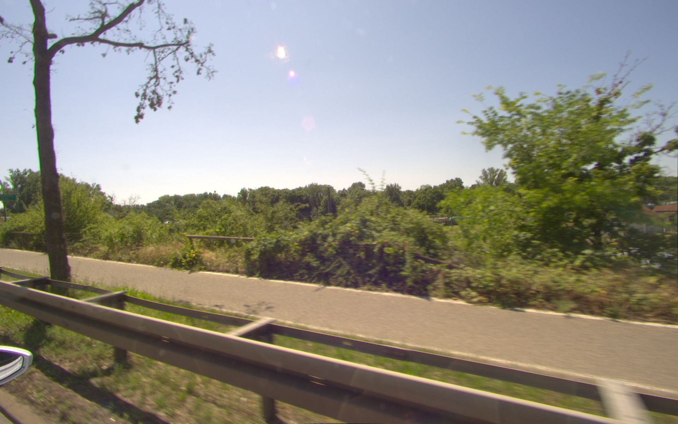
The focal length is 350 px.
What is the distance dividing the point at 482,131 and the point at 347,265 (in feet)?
12.8

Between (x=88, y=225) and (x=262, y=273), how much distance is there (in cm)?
1081

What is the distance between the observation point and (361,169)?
7307mm

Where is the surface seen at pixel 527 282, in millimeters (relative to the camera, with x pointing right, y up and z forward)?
(2680, -878, 4934)

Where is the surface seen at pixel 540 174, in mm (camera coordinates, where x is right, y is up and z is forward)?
(3566, 755, 6134)

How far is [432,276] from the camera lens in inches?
224

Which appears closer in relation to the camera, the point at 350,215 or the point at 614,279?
the point at 614,279

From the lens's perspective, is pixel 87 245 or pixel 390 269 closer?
pixel 390 269

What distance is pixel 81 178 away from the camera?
46.1 ft

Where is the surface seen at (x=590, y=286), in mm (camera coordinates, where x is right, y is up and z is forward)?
(3247, -849, 4478)

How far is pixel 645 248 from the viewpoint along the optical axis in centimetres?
738

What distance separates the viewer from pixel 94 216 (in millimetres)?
14877

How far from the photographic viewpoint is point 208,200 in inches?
442

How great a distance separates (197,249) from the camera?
341 inches

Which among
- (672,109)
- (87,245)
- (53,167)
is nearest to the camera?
(53,167)

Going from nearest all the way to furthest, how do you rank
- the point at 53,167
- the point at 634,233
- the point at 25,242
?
the point at 53,167
the point at 634,233
the point at 25,242

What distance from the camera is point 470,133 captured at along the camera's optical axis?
24.9ft

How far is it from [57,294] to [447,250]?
21.5ft

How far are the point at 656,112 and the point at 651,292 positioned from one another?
16.9 feet

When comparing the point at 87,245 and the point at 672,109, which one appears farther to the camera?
the point at 87,245

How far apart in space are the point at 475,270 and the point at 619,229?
5.05 meters

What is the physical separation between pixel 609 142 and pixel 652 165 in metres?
2.01

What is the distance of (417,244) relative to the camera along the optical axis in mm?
6371
